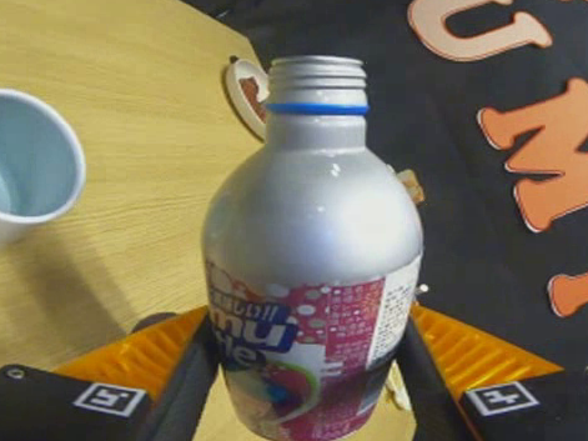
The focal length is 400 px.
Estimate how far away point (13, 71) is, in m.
0.266
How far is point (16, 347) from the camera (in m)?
0.176
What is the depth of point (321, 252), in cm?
9.8
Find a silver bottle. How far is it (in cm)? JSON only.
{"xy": [311, 230], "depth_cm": 9.9}
